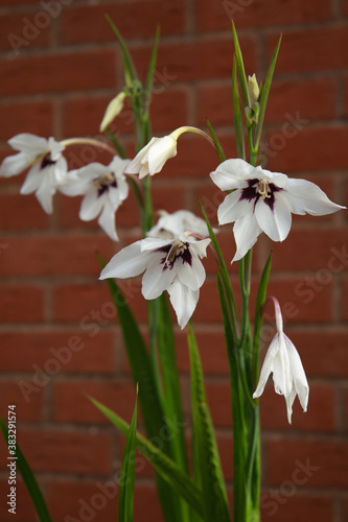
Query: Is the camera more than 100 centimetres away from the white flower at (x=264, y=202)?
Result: no
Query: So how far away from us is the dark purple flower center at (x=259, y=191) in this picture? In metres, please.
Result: 0.718
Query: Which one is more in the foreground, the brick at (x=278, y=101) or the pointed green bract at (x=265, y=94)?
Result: pointed green bract
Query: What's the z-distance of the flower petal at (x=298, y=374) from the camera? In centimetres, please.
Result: 71.9
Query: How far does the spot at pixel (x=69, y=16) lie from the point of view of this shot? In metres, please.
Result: 1.285
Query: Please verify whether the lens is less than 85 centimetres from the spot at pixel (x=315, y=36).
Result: no
